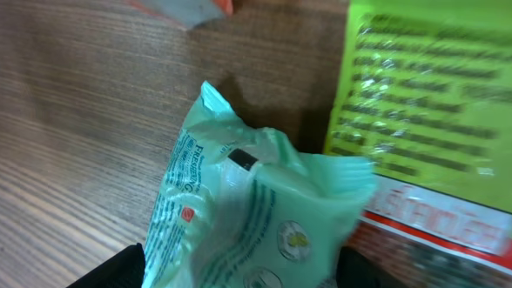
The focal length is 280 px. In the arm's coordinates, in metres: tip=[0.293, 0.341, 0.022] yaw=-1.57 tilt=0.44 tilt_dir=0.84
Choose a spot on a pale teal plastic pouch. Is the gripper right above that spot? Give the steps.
Pale teal plastic pouch: pixel (259, 204)
Going straight down, the gripper lands at: (239, 259)
Gap right in the image ~ 0.008 m
Gap up in the image ~ 0.021 m
Image right, in the arm's axes = (cos(yaw), sin(yaw)) = (cos(-1.57), sin(-1.57)) = (0.001, -1.000)
Image up, in the arm's axes = (-sin(yaw), cos(yaw)) = (1.000, 0.001)
Move = gap right * image right + gap up * image up = 0.008 * (0.001, -1.000) + 0.021 * (1.000, 0.001) = (0.021, -0.008) m
Goal = tip + move = (0.293, 0.341) + (0.021, -0.008) = (0.314, 0.333) m
Distance to move = sqrt(0.021**2 + (-0.008)**2) = 0.022 m
Lined up (within 0.02 m)? 0.022 >= 0.02, so no
